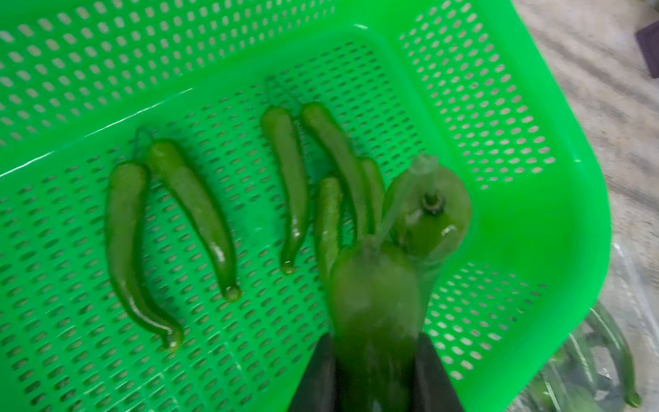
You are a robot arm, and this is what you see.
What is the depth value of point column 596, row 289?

approx. 19.3 cm

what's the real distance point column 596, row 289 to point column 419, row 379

approx. 17.6 cm

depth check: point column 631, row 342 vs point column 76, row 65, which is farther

point column 631, row 342

